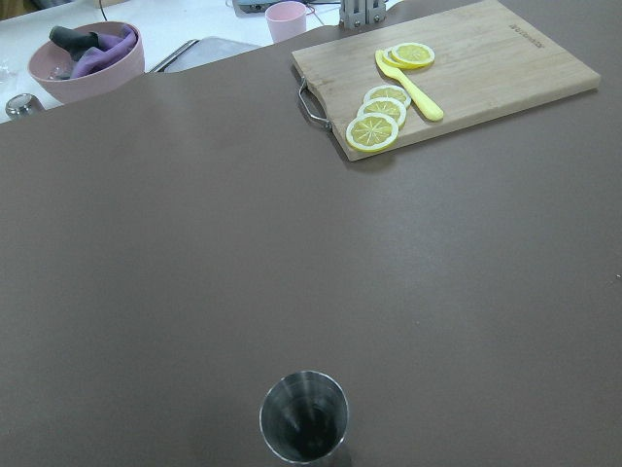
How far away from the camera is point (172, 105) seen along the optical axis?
0.634m

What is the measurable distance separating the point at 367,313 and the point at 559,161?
28.1 centimetres

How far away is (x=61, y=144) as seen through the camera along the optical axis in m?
0.607

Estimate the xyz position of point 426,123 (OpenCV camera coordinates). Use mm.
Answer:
(133, -131, 525)

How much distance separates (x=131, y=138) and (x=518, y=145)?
1.578ft

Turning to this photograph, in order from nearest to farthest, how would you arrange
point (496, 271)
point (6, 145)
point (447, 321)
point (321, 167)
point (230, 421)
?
1. point (230, 421)
2. point (447, 321)
3. point (496, 271)
4. point (321, 167)
5. point (6, 145)

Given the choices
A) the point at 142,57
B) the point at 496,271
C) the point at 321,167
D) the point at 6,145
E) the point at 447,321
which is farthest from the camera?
the point at 142,57

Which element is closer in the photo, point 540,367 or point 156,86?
point 540,367

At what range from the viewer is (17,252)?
0.493 m

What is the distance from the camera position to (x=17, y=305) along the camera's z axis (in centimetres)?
44.7

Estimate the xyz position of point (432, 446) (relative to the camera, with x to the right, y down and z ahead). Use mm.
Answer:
(88, 152, 328)

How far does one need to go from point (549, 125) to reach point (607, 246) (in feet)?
0.578

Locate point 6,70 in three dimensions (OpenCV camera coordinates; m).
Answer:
(-0.651, -0.353, 0.956)

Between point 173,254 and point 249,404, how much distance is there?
0.596 ft

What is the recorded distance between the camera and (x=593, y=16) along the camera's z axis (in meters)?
0.665

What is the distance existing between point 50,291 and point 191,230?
15.2 centimetres

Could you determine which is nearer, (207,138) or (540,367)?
(540,367)

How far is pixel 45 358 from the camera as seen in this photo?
40.6 centimetres

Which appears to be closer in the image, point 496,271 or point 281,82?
point 496,271

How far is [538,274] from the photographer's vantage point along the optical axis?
1.332 ft

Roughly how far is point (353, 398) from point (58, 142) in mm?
520

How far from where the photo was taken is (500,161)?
49.9 centimetres

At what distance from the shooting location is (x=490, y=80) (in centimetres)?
56.4
